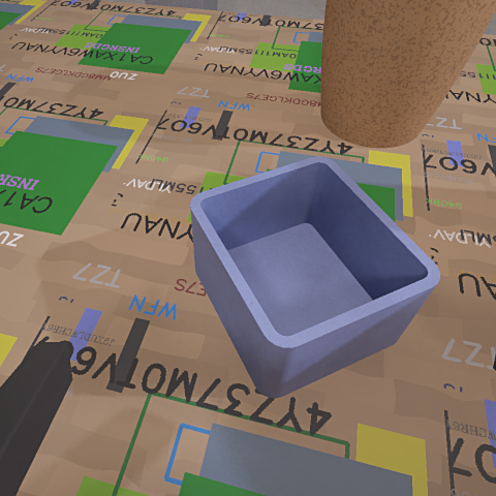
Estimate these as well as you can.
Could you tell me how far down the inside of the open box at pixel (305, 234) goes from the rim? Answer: 3.8 centimetres
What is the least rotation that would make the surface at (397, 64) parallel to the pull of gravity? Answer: 5 degrees
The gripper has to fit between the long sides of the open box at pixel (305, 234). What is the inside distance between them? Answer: 5.9 centimetres
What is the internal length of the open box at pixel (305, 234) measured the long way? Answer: 6.6 centimetres
